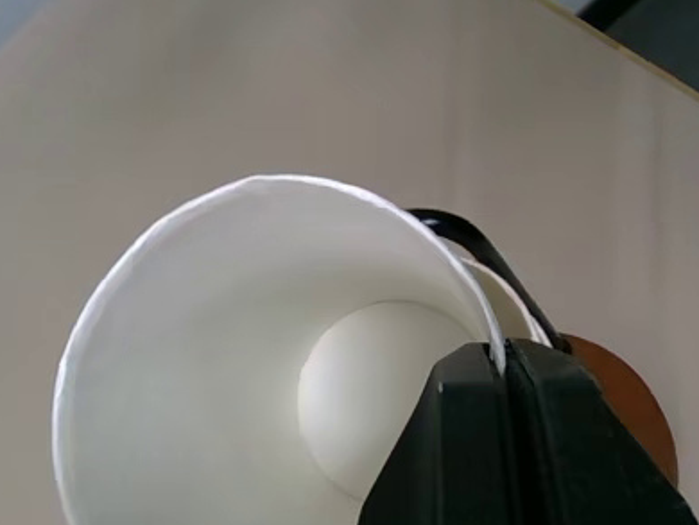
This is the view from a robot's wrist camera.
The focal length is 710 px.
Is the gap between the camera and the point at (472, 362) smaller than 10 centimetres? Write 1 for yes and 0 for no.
1
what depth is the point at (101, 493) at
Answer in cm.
10.5 centimetres.
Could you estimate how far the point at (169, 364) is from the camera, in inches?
5.0 inches.
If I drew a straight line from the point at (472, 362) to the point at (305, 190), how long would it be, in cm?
3.6 centimetres.
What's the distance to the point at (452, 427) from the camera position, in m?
0.067 metres.
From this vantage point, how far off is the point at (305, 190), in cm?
10.2 centimetres.
